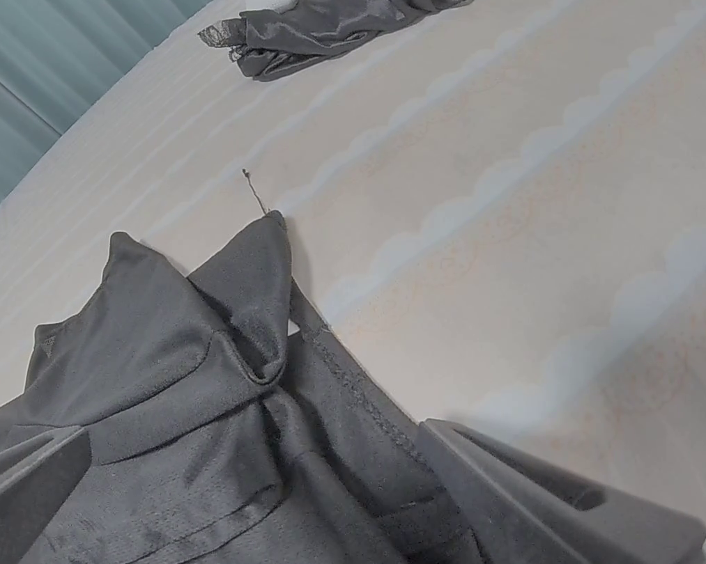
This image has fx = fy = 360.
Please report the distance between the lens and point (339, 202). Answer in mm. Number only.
188
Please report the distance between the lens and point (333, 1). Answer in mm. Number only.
257
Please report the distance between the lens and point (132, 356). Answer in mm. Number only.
174
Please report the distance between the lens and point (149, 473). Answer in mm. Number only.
132
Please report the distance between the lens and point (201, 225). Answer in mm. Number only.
230
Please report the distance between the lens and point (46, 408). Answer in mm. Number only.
174
